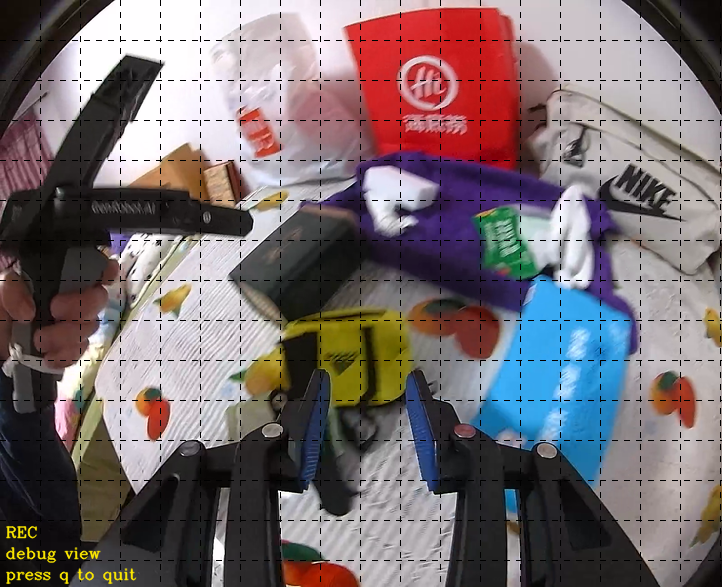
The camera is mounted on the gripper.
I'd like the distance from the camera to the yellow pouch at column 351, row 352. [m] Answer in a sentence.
The z-distance from the camera to the yellow pouch at column 351, row 352 is 0.216 m.

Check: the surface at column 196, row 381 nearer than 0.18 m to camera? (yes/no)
no

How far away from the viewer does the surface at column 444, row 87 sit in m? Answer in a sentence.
In camera coordinates, the surface at column 444, row 87 has a depth of 0.278 m.

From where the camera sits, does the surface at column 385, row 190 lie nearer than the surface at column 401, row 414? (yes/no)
no

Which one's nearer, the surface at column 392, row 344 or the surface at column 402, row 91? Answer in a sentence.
Comparing how far the surface at column 392, row 344 and the surface at column 402, row 91 are from the camera, the nearer is the surface at column 392, row 344.

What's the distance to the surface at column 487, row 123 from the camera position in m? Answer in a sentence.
Looking through the camera, the surface at column 487, row 123 is about 0.290 m away.

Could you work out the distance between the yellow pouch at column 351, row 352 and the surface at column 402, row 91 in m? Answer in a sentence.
The straight-line distance between the yellow pouch at column 351, row 352 and the surface at column 402, row 91 is 0.369 m.

